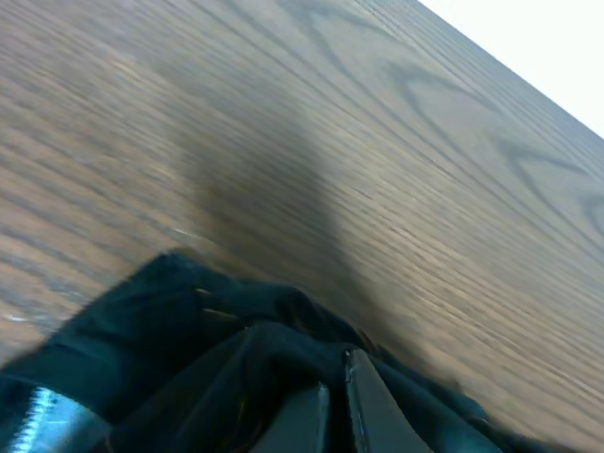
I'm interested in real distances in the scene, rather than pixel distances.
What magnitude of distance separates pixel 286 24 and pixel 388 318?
0.202 m

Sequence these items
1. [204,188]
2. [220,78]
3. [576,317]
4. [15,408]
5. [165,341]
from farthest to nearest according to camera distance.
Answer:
[576,317], [220,78], [204,188], [165,341], [15,408]

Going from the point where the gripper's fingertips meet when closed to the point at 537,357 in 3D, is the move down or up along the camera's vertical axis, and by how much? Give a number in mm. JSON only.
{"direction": "down", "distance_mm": 52}

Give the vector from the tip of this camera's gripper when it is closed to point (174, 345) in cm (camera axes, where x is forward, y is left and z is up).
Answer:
(8.2, 6.1, -1.6)

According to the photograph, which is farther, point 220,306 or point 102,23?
point 102,23

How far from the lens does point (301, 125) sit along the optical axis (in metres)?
0.248

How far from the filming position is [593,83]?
1.152 ft

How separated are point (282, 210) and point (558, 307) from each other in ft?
0.697

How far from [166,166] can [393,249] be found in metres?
0.133

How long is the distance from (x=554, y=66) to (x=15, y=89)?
0.401 meters

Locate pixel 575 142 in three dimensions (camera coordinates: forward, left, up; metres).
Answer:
(0.367, -0.262, 0.080)

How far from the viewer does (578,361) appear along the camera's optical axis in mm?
266

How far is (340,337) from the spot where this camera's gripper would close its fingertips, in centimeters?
11.5

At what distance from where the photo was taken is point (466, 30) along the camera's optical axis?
35.7 cm

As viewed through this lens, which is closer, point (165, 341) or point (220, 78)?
point (165, 341)

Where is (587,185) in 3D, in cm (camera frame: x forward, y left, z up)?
(34.7, -25.9, 3.7)

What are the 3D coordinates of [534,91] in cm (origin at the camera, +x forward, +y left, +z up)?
(36.9, -22.1, 12.9)

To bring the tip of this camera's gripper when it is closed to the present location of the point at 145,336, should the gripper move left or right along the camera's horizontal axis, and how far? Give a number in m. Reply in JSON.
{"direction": "left", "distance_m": 0.071}

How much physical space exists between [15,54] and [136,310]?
0.133 m

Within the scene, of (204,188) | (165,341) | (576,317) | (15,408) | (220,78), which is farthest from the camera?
(576,317)

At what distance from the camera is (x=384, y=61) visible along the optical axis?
11.79 inches

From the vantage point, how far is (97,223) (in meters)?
0.186

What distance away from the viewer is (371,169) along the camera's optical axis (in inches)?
10.12

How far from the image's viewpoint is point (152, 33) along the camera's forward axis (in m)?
0.232

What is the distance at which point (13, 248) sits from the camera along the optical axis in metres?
0.171

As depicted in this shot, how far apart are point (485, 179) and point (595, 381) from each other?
162 mm

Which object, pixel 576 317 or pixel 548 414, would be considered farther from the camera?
pixel 576 317
